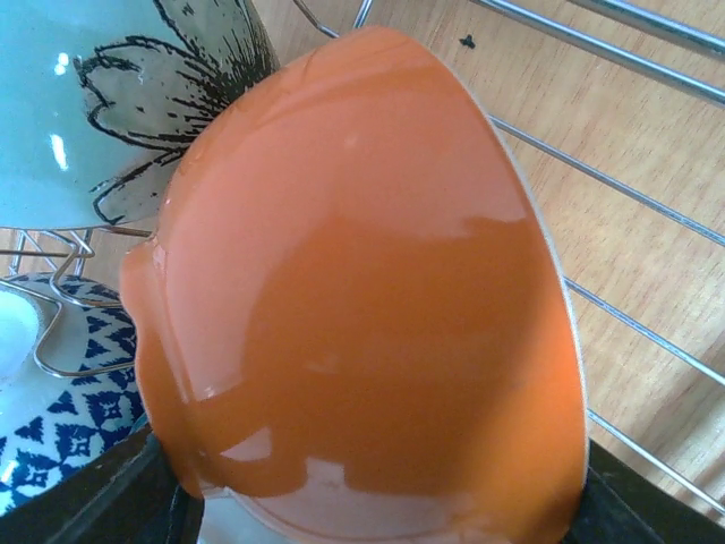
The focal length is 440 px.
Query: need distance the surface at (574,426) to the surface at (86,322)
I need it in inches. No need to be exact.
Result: Somewhere around 7 inches.
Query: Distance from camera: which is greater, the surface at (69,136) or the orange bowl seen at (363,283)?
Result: The surface at (69,136) is the farther one.
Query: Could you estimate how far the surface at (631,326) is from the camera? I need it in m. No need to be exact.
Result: 0.15 meters.
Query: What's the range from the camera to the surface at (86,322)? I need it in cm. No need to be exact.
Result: About 18 centimeters.
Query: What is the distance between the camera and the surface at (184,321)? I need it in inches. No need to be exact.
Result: It's about 3 inches away.
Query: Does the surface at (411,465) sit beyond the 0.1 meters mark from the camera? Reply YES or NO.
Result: NO
